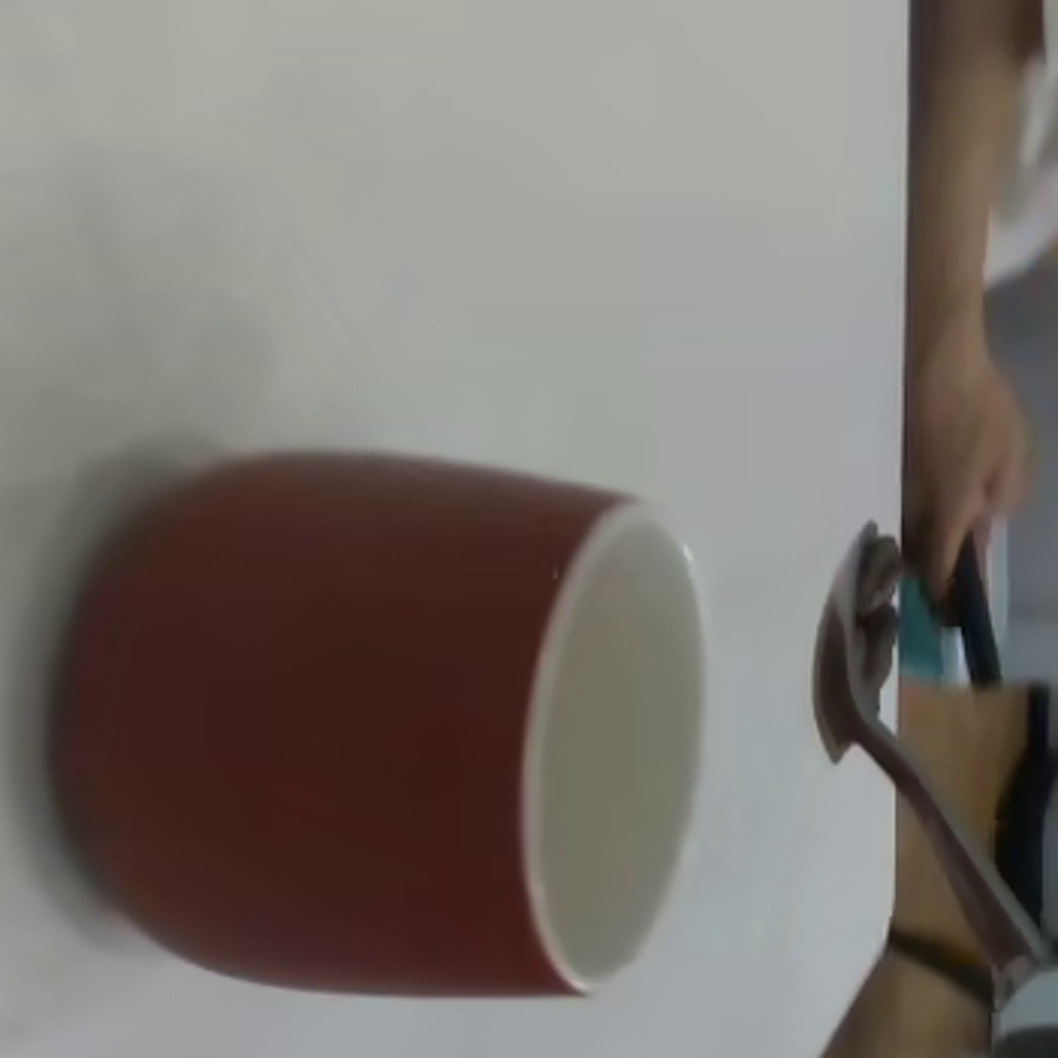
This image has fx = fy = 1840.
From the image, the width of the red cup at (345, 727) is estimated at 112 mm.
